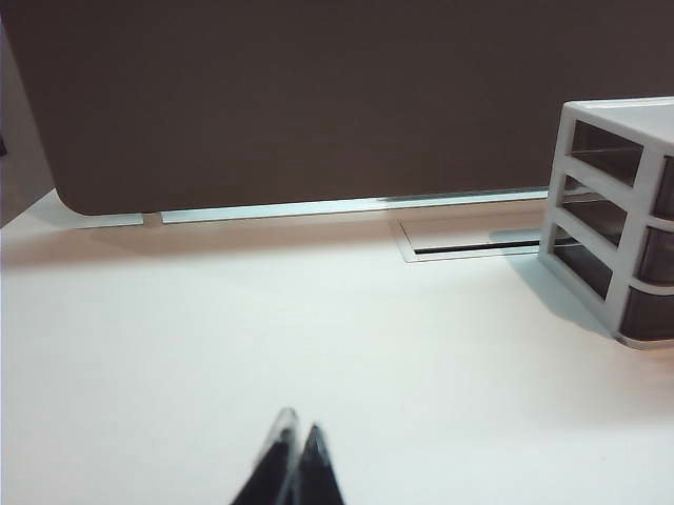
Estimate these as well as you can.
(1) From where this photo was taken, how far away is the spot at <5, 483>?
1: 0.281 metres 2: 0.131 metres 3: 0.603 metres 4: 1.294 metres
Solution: 1
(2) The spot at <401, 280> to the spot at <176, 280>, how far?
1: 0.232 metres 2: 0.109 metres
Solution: 1
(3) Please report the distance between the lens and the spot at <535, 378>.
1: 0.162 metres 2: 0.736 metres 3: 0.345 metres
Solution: 3
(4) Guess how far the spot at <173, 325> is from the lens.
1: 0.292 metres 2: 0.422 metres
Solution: 2
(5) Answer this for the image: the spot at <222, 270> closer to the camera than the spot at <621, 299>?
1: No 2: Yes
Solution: 1
